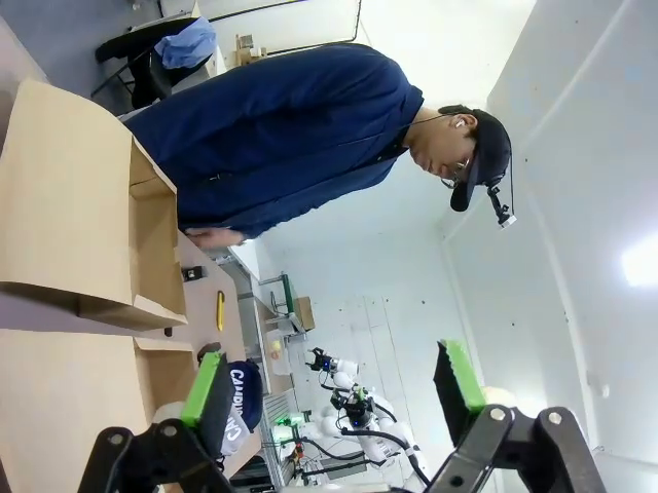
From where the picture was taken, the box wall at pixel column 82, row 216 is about 0.3 m away.
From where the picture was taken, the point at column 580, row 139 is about 1.8 m away.
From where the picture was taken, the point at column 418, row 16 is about 2.1 m away.
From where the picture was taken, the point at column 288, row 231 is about 3.7 m away.
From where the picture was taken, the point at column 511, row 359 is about 2.7 m away.
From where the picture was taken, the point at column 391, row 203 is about 3.5 m away.
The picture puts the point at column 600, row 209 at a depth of 1.7 m.
